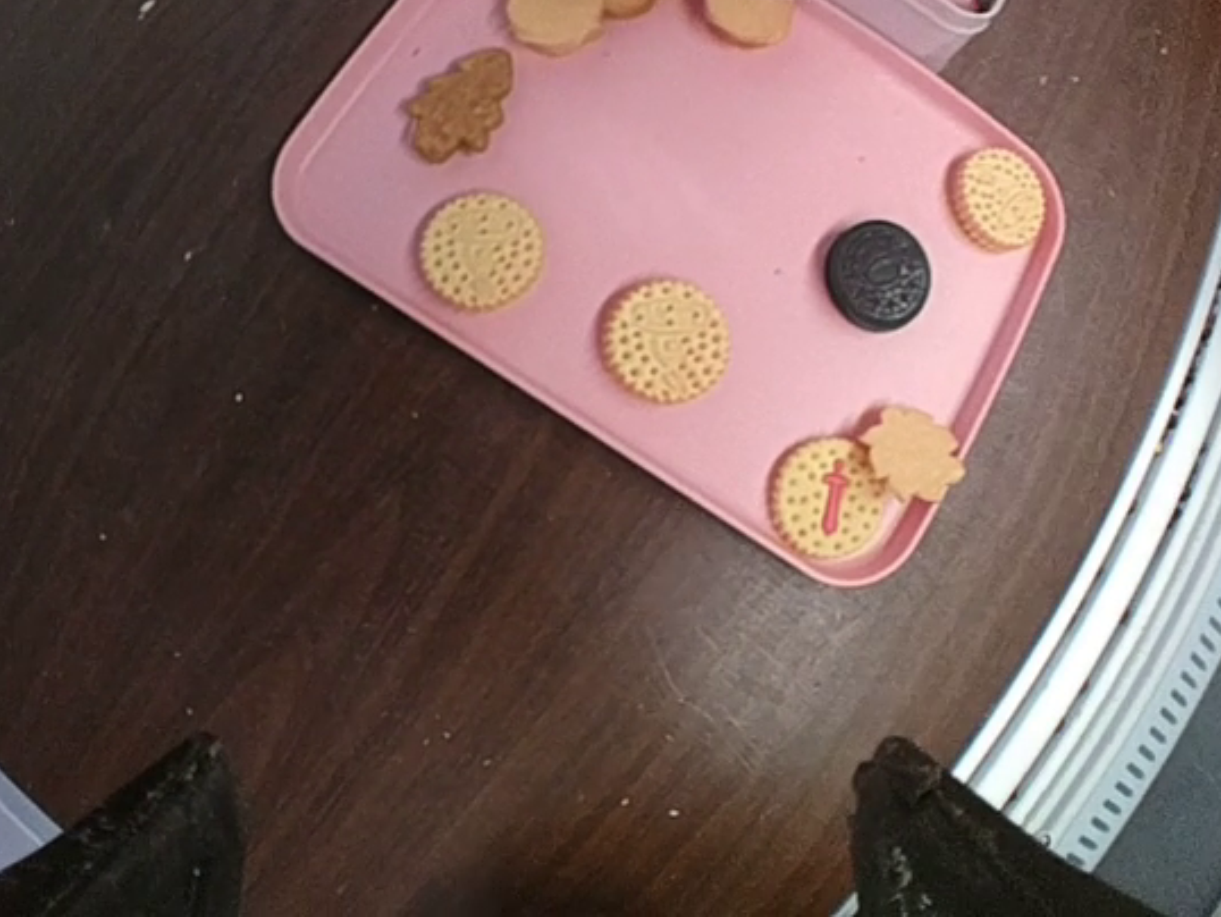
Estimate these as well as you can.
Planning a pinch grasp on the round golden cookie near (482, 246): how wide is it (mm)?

48 mm

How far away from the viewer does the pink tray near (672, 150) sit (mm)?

303 mm

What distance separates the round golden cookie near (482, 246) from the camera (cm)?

29 cm

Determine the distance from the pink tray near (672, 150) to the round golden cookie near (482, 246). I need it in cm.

9 cm

